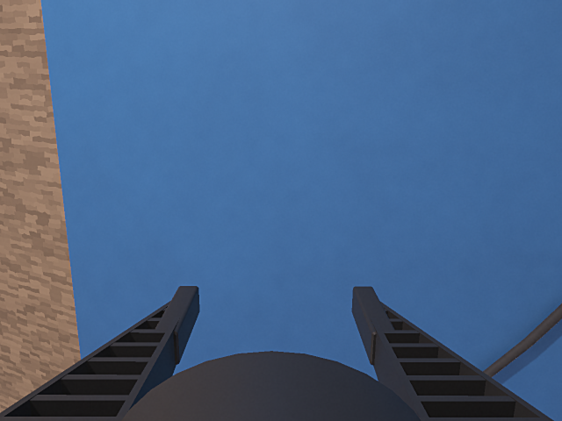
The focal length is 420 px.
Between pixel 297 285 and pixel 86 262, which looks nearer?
pixel 297 285

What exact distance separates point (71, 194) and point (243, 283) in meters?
0.155

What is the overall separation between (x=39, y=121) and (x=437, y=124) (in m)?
1.199

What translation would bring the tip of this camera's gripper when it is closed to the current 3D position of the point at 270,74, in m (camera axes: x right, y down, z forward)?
(-0.005, -0.109, 0.101)

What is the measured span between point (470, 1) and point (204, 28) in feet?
0.478

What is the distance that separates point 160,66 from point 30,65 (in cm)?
106.0

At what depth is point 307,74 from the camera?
23.7 cm

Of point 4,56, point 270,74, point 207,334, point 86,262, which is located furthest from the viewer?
point 4,56

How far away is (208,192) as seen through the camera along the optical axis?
280 millimetres

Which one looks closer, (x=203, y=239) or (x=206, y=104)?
(x=206, y=104)

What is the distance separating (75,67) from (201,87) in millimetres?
102

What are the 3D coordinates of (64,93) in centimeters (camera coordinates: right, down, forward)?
(-15.6, -8.4, 30.3)

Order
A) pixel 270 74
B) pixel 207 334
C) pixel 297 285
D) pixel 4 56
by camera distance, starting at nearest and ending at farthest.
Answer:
pixel 270 74 → pixel 297 285 → pixel 207 334 → pixel 4 56

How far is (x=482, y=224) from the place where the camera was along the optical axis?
223 mm

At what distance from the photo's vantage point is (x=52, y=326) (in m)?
1.349

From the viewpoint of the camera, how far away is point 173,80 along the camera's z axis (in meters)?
0.268

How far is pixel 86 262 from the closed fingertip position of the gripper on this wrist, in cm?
25.0

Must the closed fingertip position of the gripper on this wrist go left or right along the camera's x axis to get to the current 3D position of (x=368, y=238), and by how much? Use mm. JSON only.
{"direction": "right", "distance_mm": 53}

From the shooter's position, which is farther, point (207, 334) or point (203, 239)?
point (207, 334)

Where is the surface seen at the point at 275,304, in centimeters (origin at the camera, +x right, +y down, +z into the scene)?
(-0.4, 6.3, 28.3)

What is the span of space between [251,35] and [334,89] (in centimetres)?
5.8

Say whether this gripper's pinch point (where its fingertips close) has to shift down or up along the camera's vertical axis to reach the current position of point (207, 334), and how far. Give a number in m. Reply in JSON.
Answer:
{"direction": "down", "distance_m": 0.061}

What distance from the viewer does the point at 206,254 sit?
294mm

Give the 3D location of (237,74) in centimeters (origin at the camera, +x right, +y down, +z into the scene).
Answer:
(-2.6, -8.1, 25.2)

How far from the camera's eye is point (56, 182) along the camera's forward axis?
118.1cm

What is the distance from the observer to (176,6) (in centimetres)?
25.5

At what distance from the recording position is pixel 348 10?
221 mm
